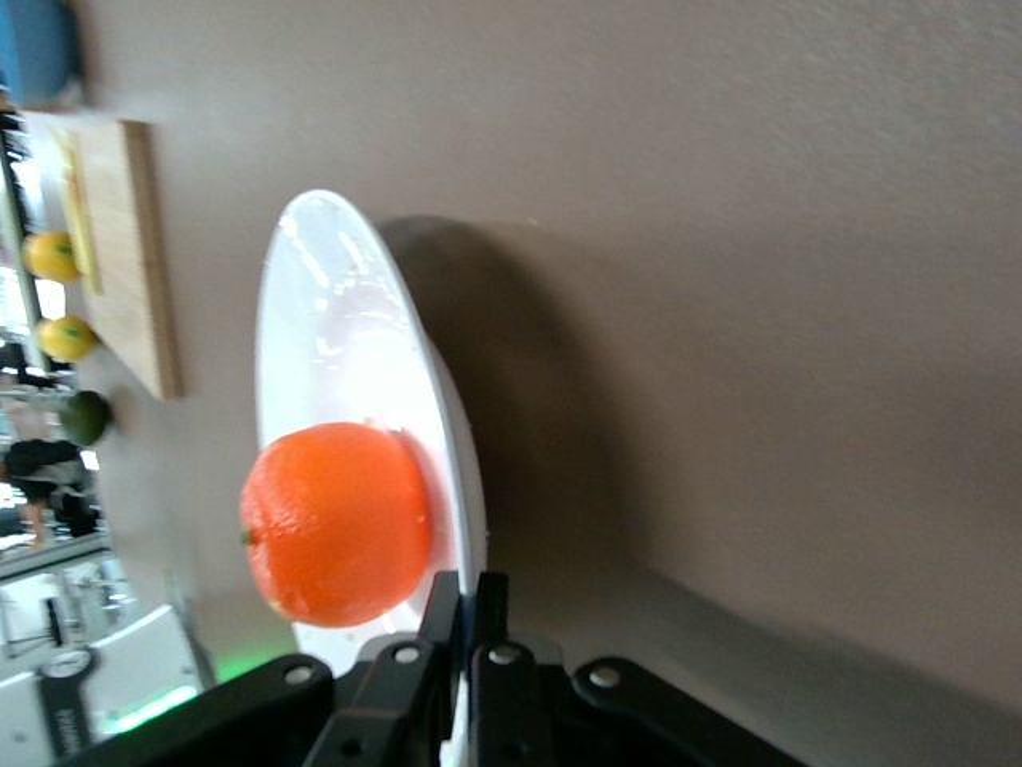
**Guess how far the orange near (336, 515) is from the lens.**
19.4 cm from the camera.

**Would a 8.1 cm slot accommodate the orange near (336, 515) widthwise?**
Yes.

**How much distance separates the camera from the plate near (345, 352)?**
It's about 24.8 cm away.

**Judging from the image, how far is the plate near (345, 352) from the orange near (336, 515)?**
Around 7.7 cm, point to point.

